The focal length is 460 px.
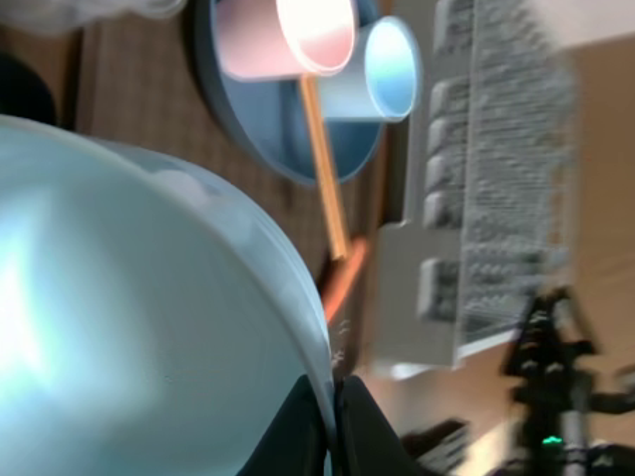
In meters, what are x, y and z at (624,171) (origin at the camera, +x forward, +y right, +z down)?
(0.888, 0.608, -0.133)

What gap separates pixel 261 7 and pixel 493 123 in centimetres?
48.1

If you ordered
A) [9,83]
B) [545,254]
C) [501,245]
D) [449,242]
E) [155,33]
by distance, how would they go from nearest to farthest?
1. [9,83]
2. [155,33]
3. [449,242]
4. [501,245]
5. [545,254]

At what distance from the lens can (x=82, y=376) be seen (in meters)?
0.143

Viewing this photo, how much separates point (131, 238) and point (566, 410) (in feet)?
1.432

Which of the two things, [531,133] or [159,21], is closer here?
[159,21]

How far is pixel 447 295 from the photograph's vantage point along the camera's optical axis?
0.467 meters

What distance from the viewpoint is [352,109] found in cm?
36.3

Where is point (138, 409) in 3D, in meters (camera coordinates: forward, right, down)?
(0.146, -0.057, 0.054)

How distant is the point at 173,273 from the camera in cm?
13.6

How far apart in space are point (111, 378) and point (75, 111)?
0.180 metres

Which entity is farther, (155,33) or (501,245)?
(501,245)

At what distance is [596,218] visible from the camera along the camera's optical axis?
2.993ft

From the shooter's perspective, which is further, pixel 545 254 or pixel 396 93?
pixel 545 254

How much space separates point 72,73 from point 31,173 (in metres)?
0.177

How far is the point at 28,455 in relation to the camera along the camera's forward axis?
13.3cm

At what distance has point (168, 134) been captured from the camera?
1.006 ft

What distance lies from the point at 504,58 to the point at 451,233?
0.354 m

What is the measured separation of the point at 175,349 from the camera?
14.4 cm

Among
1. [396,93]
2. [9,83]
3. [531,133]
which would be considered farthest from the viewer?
[531,133]

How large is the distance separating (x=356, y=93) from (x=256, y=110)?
8.0 cm

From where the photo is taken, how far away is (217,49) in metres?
0.313

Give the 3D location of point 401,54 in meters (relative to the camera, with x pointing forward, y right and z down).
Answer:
(0.378, 0.070, -0.153)
